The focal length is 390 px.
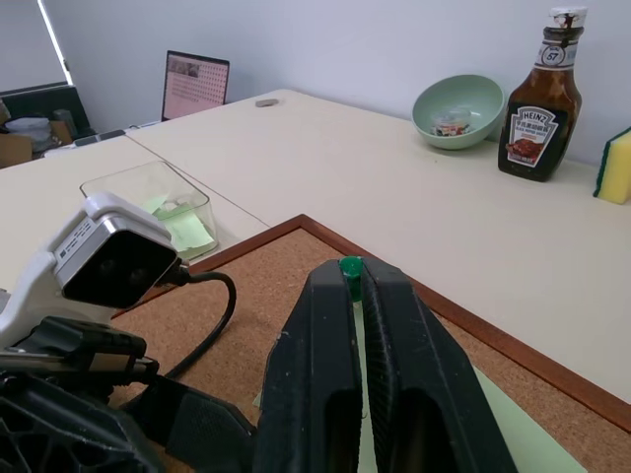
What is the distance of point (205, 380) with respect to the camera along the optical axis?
0.262 metres

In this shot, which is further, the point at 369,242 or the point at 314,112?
the point at 314,112

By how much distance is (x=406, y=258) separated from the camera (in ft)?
1.231

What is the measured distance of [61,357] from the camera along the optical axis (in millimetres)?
148

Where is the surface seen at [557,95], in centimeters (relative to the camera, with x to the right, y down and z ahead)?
(27.9, -16.1, 43.5)

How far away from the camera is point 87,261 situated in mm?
158

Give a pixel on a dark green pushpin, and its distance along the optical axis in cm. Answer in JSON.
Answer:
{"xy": [351, 266], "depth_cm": 9.3}

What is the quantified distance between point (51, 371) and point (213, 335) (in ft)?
0.506

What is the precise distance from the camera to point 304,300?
2.86 inches

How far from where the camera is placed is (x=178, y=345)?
290 millimetres

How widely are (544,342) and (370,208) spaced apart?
23.3 cm

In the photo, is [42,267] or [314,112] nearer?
[42,267]

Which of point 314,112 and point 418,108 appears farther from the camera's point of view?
point 314,112

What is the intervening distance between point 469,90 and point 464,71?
0.043 meters

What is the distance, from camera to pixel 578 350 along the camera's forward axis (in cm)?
27.2

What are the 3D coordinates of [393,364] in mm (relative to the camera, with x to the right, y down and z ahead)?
(13, 20, 61)

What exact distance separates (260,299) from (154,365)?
13.7 cm

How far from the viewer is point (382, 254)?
1.256 ft
